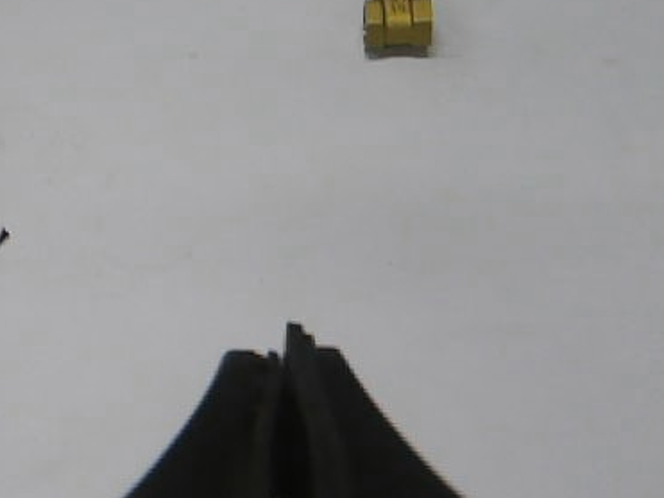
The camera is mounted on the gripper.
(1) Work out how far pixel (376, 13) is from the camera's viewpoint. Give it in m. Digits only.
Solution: 0.44
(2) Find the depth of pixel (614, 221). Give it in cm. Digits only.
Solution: 39
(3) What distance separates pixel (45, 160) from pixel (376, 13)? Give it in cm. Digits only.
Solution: 18
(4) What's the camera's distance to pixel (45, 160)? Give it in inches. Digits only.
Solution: 16
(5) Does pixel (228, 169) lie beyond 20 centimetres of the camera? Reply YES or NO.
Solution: YES.
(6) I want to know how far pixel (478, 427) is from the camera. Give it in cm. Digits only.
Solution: 34
